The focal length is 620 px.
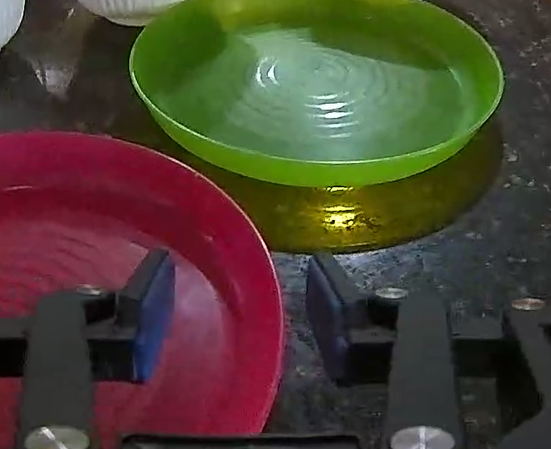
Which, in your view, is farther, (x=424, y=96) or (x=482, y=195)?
(x=424, y=96)

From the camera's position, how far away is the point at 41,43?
356 millimetres

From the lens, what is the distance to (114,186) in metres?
0.235

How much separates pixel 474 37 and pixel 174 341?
22.9 centimetres

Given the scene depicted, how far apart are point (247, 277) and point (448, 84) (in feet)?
0.582

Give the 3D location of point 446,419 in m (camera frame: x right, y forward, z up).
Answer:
(0.019, 0.066, -0.022)

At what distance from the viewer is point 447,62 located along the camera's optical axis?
328 mm

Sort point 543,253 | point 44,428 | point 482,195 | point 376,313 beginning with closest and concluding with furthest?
point 44,428 < point 376,313 < point 543,253 < point 482,195

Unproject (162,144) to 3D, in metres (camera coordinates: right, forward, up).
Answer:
(-0.052, 0.281, 0.036)

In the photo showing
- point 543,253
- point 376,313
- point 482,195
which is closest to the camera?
point 376,313

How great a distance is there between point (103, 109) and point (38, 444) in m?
0.262

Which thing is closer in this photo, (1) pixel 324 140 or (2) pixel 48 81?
(1) pixel 324 140

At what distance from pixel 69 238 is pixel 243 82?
13.8 centimetres

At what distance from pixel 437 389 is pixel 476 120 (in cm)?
23.1

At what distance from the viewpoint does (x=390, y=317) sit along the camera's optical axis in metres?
0.096

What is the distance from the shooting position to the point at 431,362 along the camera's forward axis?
7.8 cm

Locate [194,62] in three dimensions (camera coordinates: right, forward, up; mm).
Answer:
(-43, 321, 86)

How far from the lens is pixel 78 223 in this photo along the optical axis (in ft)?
0.747

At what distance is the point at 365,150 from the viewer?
0.913 feet

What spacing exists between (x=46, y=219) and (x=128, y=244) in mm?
36

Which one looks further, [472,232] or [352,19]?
[352,19]

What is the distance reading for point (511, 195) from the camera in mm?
258

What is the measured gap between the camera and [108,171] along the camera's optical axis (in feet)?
0.772
